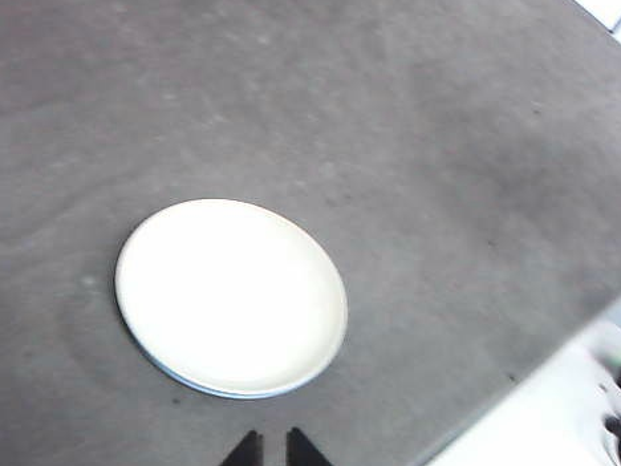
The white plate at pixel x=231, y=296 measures 21.0cm across.
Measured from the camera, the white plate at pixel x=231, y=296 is 54.4cm away.
